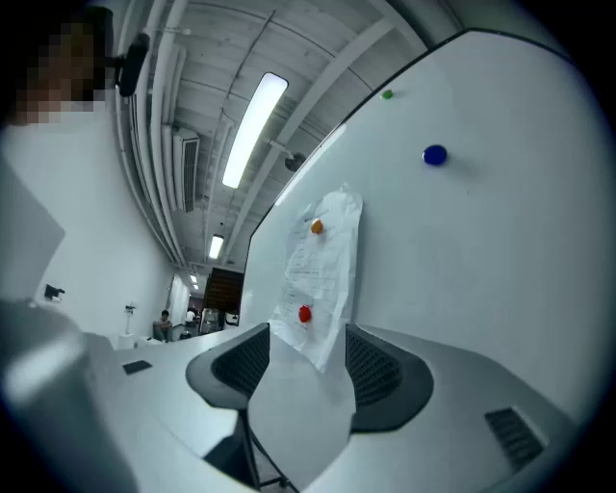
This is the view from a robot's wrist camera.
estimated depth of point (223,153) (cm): 130.1
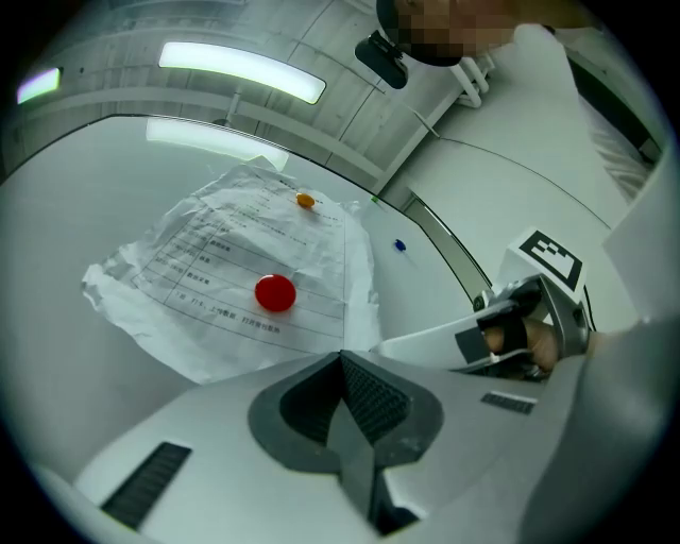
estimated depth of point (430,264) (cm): 39.9
